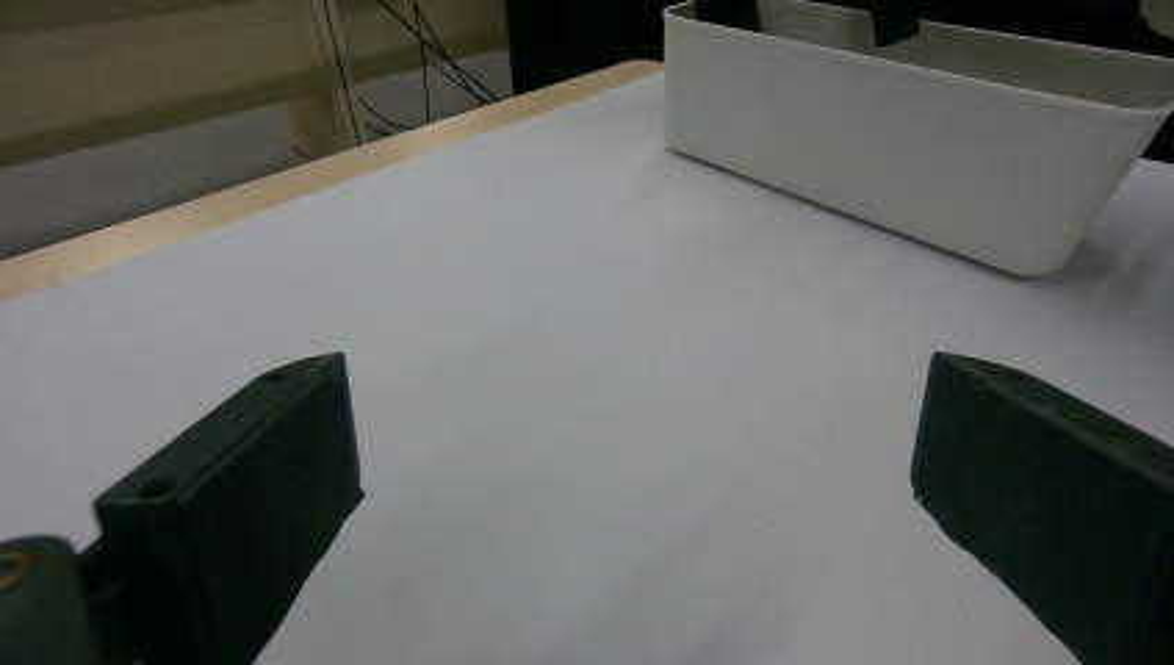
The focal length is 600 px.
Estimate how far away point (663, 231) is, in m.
0.373
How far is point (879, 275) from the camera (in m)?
0.337
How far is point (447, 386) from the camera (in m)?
0.268
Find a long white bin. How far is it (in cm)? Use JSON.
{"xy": [964, 134], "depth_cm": 30.7}
